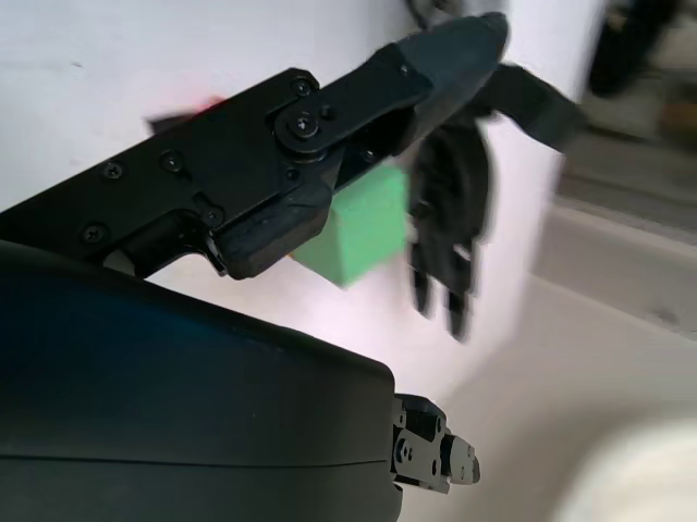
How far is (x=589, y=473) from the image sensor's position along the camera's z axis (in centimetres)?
77.4

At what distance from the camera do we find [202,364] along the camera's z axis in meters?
0.061

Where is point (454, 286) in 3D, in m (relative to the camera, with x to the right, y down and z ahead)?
(0.101, 0.026, 0.448)

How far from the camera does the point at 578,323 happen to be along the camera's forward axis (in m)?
1.196

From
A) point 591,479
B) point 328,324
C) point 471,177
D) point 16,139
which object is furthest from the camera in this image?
point 591,479

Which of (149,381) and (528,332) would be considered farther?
(528,332)

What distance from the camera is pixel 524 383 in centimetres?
104.9

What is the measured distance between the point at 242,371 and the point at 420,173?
0.345m

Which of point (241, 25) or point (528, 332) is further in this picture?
point (528, 332)

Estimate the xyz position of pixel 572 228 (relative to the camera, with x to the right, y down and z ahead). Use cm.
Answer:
(87.2, -13.5, 173.0)

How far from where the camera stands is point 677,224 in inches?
66.42

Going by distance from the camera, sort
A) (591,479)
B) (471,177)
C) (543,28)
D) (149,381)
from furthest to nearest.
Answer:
(591,479) → (543,28) → (471,177) → (149,381)

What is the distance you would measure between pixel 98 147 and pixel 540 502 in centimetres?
98.8

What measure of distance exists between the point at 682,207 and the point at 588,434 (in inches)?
48.75

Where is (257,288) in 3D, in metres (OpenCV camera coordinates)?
(-0.089, 0.024, 0.381)

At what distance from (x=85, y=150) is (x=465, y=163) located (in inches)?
10.97

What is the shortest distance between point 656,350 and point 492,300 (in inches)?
23.51

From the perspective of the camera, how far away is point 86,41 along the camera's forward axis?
0.722 feet

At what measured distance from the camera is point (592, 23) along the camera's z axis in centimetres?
65.9

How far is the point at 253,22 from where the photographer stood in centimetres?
27.9

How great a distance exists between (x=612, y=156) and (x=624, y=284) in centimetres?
69.6

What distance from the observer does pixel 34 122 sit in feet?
0.717

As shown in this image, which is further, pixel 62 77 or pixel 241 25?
pixel 241 25
